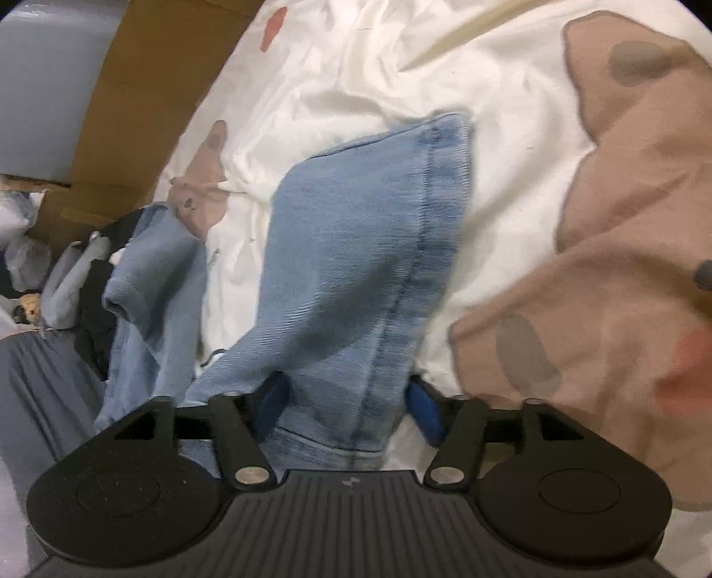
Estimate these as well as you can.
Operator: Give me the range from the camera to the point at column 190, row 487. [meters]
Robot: Looks like 0.048m.
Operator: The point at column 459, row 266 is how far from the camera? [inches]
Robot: Its depth is about 4.9in.
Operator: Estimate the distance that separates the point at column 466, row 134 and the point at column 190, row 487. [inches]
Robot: Close to 5.6in.
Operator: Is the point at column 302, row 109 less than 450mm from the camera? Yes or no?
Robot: yes
